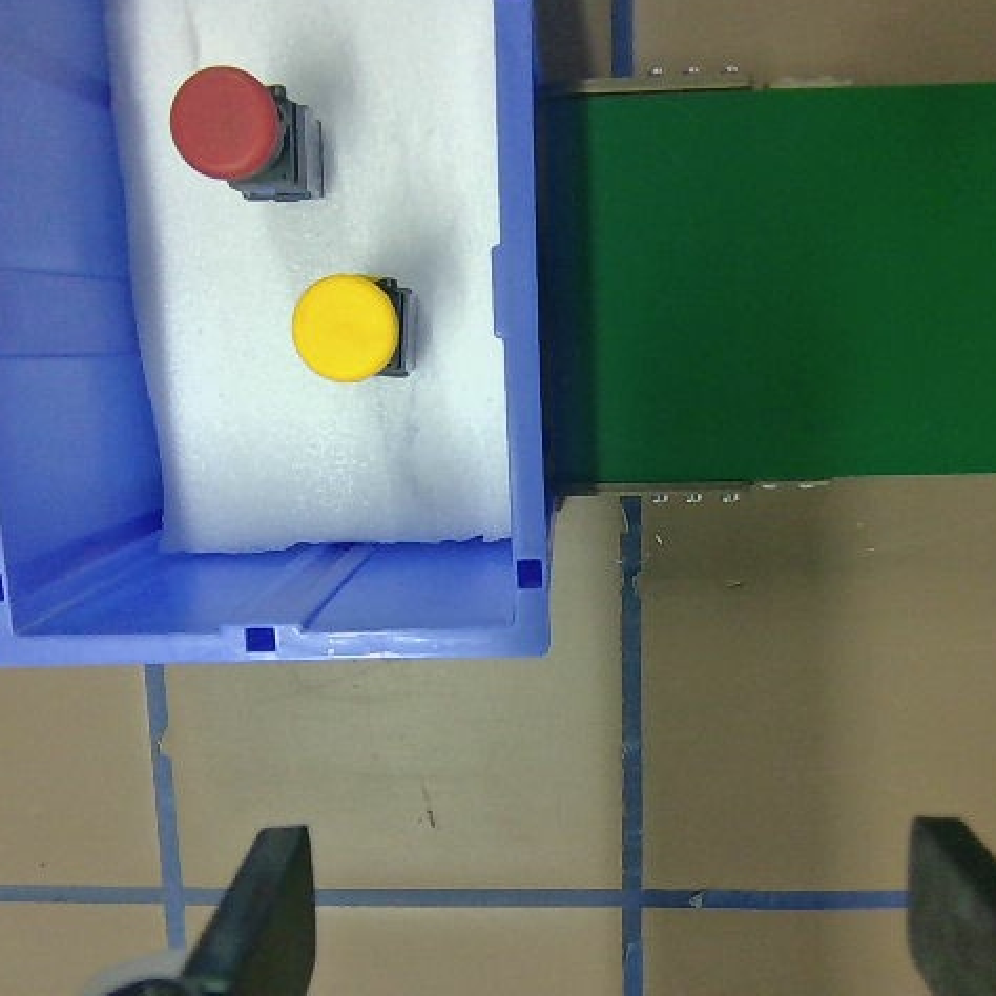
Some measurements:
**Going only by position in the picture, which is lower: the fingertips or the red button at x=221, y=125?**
the fingertips

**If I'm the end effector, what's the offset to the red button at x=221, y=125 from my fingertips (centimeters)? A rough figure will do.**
12 cm left; 17 cm up; 20 cm forward

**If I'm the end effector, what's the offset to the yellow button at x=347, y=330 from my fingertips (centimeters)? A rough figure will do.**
8 cm left; 9 cm up; 20 cm forward

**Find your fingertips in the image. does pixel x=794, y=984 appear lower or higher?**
lower

